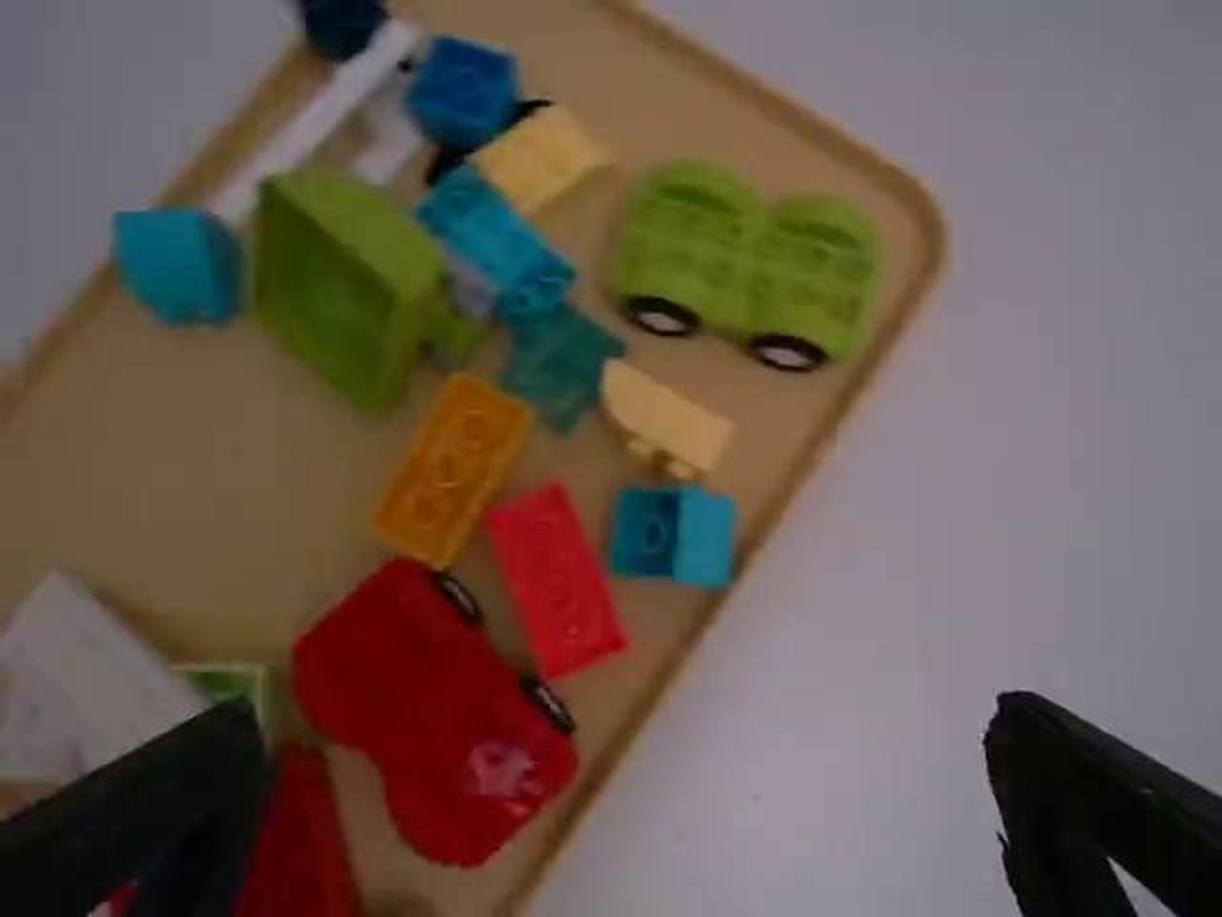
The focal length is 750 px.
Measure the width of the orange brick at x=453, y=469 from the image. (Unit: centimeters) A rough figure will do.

3 cm

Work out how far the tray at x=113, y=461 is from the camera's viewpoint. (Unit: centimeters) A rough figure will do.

28 cm

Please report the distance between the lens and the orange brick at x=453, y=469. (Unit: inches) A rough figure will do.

10 in

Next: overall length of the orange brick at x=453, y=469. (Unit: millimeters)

65 mm

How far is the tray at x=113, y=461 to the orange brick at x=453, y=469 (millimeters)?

135 mm

